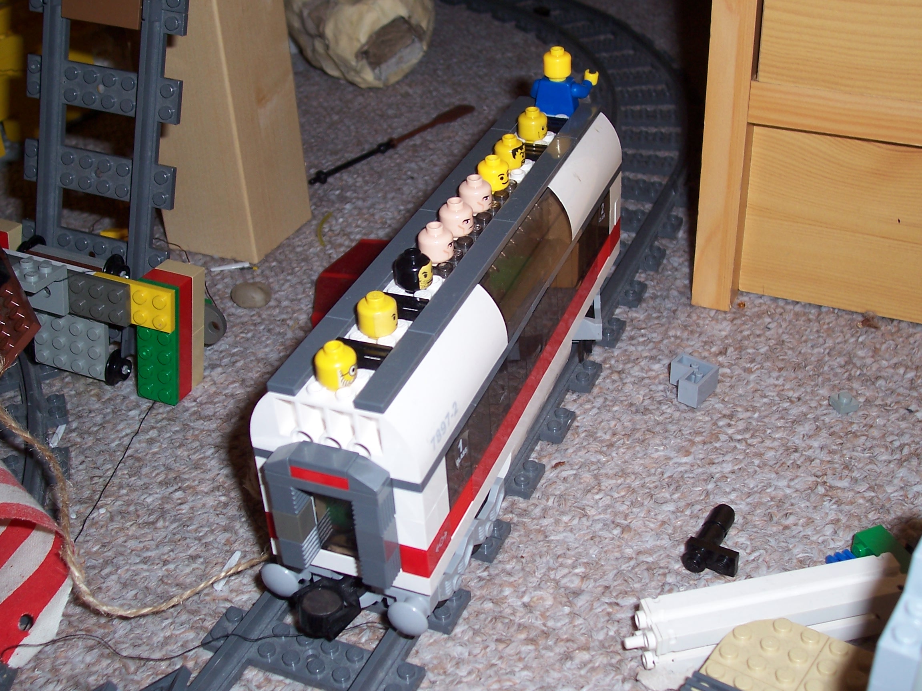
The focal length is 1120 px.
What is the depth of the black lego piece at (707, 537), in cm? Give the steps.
Opposite edges: (723, 503), (723, 575)
Actual size ≈ 2.3 cm
Size in pixels = 575 - 503 = 72 px
Distance from the camera = focal length * actual size / size in pixels = 1120 * 2.3 / 72 = 35.8 cm
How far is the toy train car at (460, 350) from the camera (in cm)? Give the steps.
Opposite edges: (588, 100), (328, 584)
Actual size ≈ 18.0 cm
Size in pixels = sqrt((588 - 328)^2 + (584 - 100)^2) = 549 px
Distance from the camera = focal length * actual size / size in pixels = 1120 * 18.0 / 549 = 36.7 cm
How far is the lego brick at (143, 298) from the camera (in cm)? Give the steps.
Opposite edges: (94, 275), (175, 295)
Actual size ≈ 3.0 cm
Size in pixels = sqrt((175 - 94)^2 + (295 - 275)^2) = 83 px
Distance from the camera = focal length * actual size / size in pixels = 1120 * 3.0 / 83 = 40.5 cm
